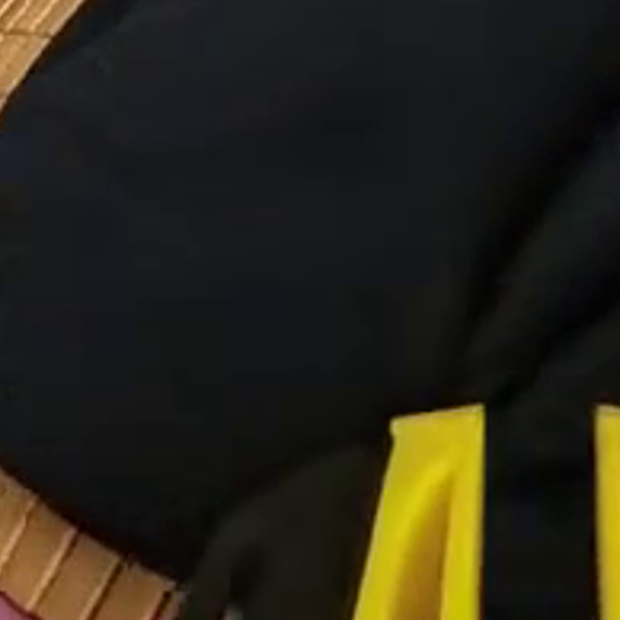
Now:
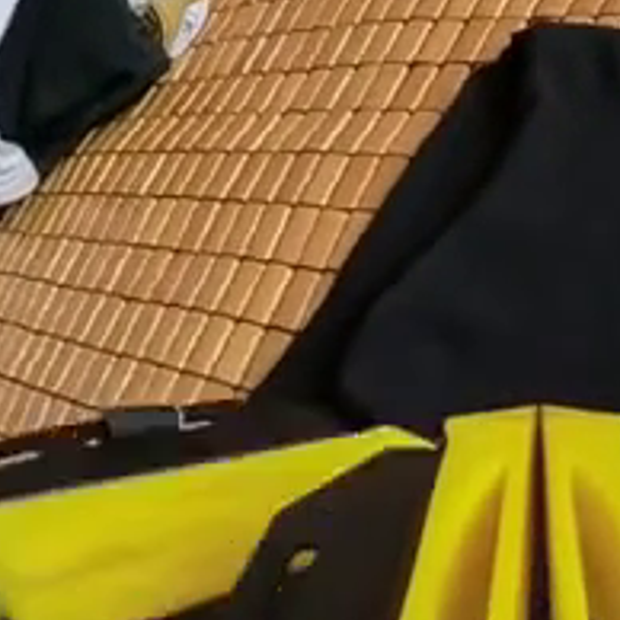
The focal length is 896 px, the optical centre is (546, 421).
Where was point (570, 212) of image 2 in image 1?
[221, 26]
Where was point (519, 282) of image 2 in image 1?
[151, 95]
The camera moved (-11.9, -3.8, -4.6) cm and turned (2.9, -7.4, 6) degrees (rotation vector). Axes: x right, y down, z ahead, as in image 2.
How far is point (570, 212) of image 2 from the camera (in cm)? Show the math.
Same point in image 1: (221, 26)
Lens distortion: too large to triangulate
Depth by eye ≈ 41.6 cm
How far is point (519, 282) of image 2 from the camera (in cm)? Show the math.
Same point in image 1: (151, 95)
Lens distortion: too large to triangulate
Depth by eye ≈ 41.0 cm
